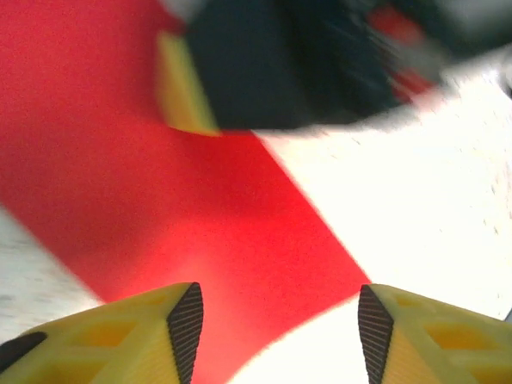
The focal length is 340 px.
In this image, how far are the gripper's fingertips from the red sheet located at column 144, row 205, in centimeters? 8.3 cm
